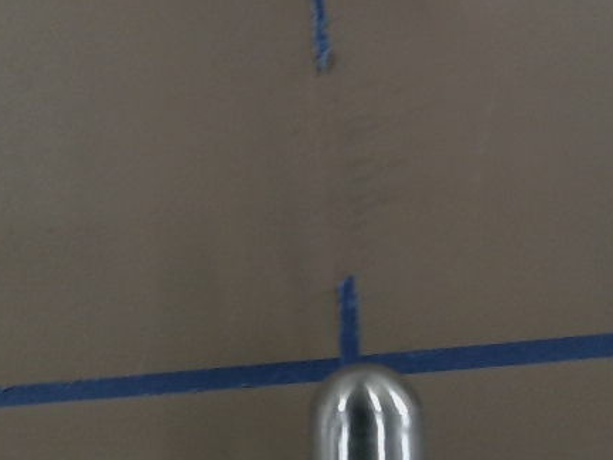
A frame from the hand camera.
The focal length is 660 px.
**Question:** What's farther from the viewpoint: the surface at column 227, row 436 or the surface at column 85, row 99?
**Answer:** The surface at column 85, row 99 is the more distant one.

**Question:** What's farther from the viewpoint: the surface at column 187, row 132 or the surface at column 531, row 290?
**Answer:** The surface at column 187, row 132 is the more distant one.

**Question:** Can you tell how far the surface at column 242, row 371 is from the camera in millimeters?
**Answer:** 293 millimetres from the camera.

